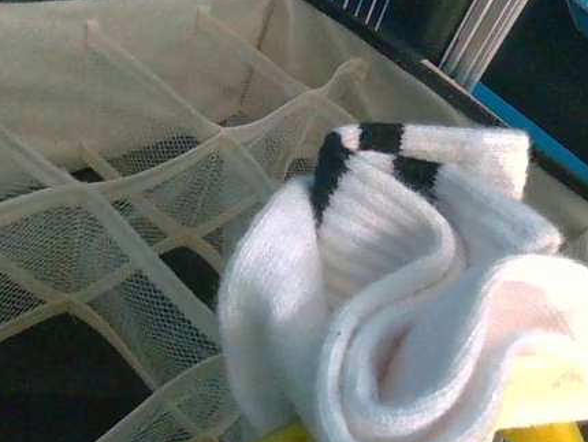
Query: The white sock at (x=420, y=314) from the surface at (x=250, y=351), distance? (Unit: cm) Leave out the unit.
Result: 3
Query: how much deeper in the frame is the surface at (x=570, y=41) than the surface at (x=443, y=193)
(Unit: cm) Leave out the unit.
Result: 46
Query: I need the actual distance from the surface at (x=469, y=152) to the surface at (x=383, y=271), not the on-screen one. (Unit: cm) Leave out the unit.
Result: 3
Query: Camera-to-surface at (x=383, y=271) range? (Unit: cm) Leave out the unit.
Result: 8
